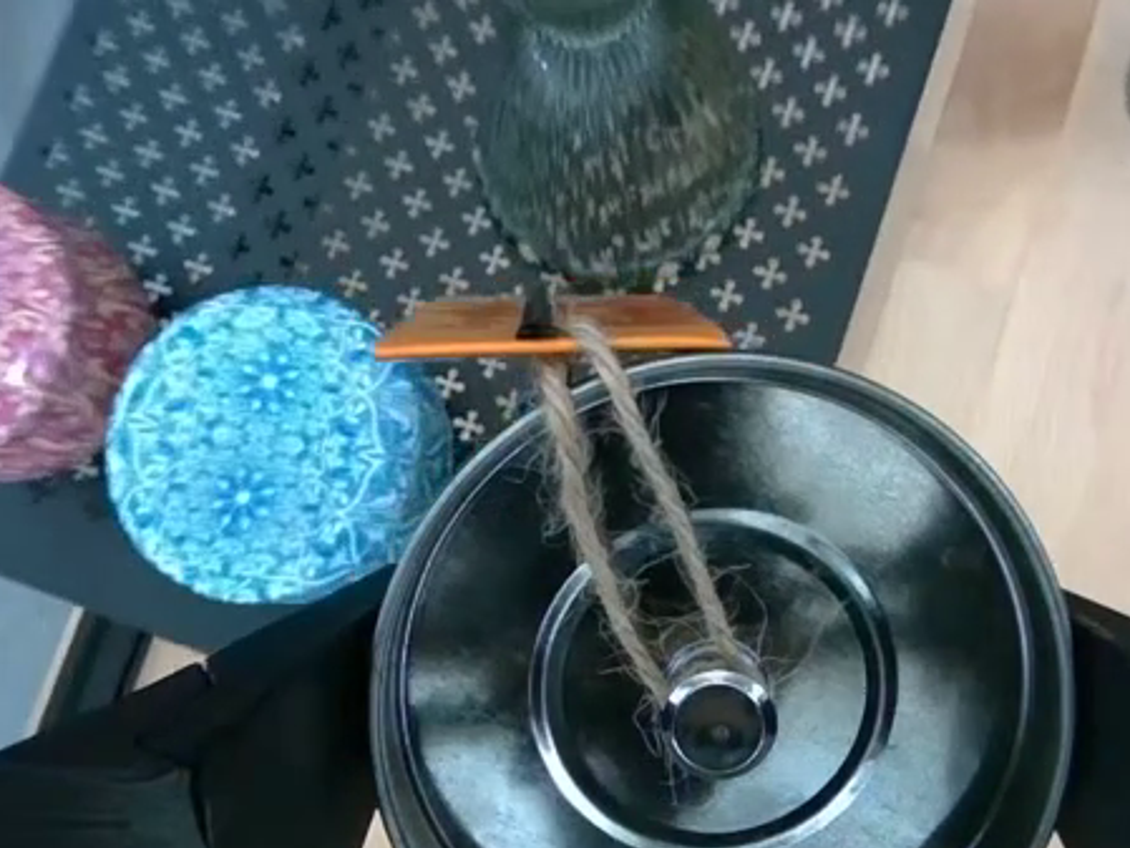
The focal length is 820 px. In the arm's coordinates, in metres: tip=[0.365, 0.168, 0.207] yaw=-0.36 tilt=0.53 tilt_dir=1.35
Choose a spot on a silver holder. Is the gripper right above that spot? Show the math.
Silver holder: pixel (716, 680)
Going straight down, the gripper lands at: (698, 603)
Offset right in the image ≈ 0.002 m
Offset up in the image ≈ -0.008 m
Image right, in the arm's axes = (cos(yaw), sin(yaw)) = (cos(-0.36), sin(-0.36)) = (0.936, -0.352)
Image up, in the arm's axes = (-sin(yaw), cos(yaw)) = (0.352, 0.936)
Move = offset right × image right + offset up × image up = 0.002 × (0.936, -0.352) + (-0.008) × (0.352, 0.936) = (-0.001, -0.008) m
Target = tip + move = (0.365, 0.168) + (-0.001, -0.008) = (0.364, 0.160) m
Length of the move = √((-0.001)² + (-0.008)²) = 0.008 m
Lined up (within 0.02 m)? 0.008 < 0.02, so yes
